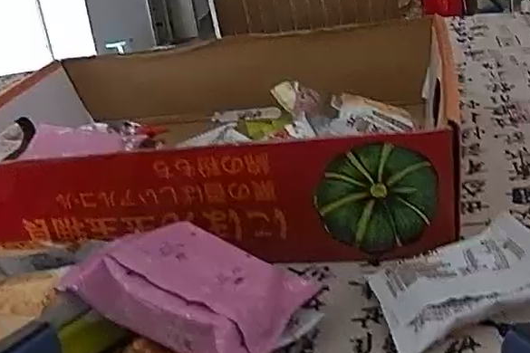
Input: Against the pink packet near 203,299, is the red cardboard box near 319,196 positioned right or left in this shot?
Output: right
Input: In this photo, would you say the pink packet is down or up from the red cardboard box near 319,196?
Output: down
